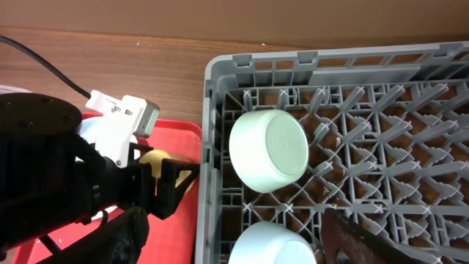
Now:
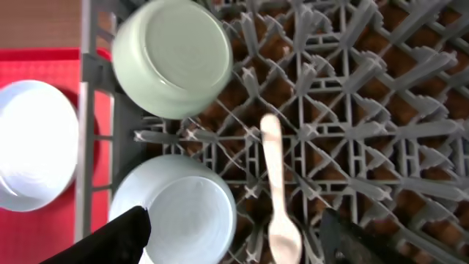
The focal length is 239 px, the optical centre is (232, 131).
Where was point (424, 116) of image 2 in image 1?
[446, 197]
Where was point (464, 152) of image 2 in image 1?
out of view
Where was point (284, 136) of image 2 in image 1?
[341, 208]
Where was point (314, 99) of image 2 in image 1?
[363, 180]
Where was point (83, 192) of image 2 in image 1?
[203, 250]
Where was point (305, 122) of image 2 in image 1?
[356, 197]
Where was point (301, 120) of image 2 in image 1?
[353, 196]
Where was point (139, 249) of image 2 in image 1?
on the gripper
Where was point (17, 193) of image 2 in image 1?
hidden
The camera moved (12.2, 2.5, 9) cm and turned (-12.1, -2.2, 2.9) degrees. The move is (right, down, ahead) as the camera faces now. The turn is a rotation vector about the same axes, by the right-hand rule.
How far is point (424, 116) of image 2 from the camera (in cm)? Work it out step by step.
In image 1: (446, 197)
Lens distortion: small
Corrected for the turn = (446, 197) rotated by (12.1, 2.2, -2.9) degrees = (458, 135)
Parallax in x = 458 − 424 = 34 px
Pixels from centre = 458 − 232 = 226 px
Depth = (focal length × move right − pixels from centre × move ahead) ÷ parallax = (239 × 12.2 − 226 × 9) ÷ 34 = (2915.8 − 2034) ÷ 34 = 881.8 ÷ 34 = 25.9 cm
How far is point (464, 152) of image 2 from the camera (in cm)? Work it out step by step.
In image 1: out of view, so can't triangulate
Estimated depth ≈ 24.9 cm
